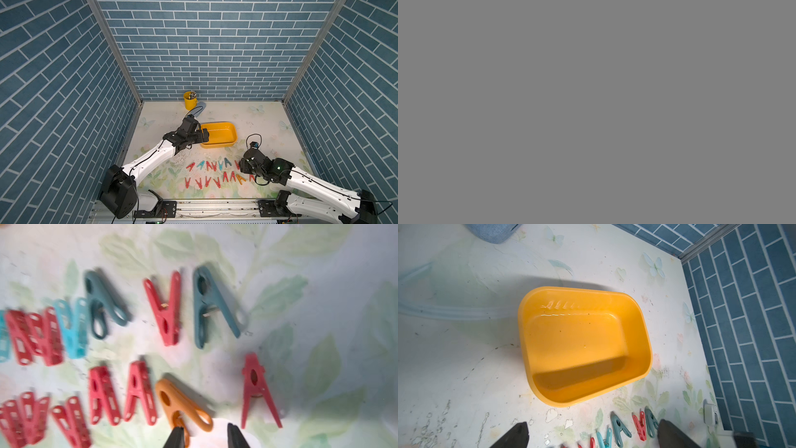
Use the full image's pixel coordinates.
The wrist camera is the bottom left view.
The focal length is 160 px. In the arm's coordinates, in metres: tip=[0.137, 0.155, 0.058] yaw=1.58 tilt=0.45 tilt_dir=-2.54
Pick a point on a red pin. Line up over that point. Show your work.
Red pin: pixel (256, 387)
Going straight down, the gripper lands at: (216, 396)
Offset right in the image ≈ 0.032 m
Offset up in the image ≈ 0.014 m
Image right, in the arm's axes = (cos(yaw), sin(yaw)) = (cos(1.58), sin(1.58)) = (-0.009, 1.000)
Image up, in the arm's axes = (-sin(yaw), cos(yaw)) = (-1.000, -0.009)
Move = offset right × image right + offset up × image up = 0.032 × (-0.009, 1.000) + 0.014 × (-1.000, -0.009) = (-0.014, 0.032) m
Goal = tip + move = (0.137, 0.155) + (-0.014, 0.032) = (0.123, 0.187) m
Length of the move = √((-0.014)² + 0.032²) = 0.035 m
Lined up before moving (within 0.02 m)? 0.035 ≥ 0.02, so no
